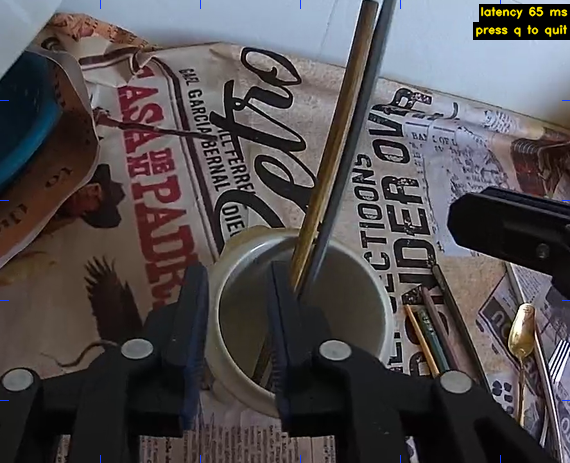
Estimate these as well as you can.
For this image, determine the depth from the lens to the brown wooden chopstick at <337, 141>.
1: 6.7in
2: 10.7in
1
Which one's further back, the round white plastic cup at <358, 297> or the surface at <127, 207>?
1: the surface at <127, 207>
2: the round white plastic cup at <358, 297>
1
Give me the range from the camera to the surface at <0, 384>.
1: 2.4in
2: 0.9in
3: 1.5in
1
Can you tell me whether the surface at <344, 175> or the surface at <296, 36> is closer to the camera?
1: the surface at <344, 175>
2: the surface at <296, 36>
1
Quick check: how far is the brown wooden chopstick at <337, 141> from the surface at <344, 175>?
0.6in
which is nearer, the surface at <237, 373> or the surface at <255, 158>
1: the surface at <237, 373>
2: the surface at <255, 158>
1
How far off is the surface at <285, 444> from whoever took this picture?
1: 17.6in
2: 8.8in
2
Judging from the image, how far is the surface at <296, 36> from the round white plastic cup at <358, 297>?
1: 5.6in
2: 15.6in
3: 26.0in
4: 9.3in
4
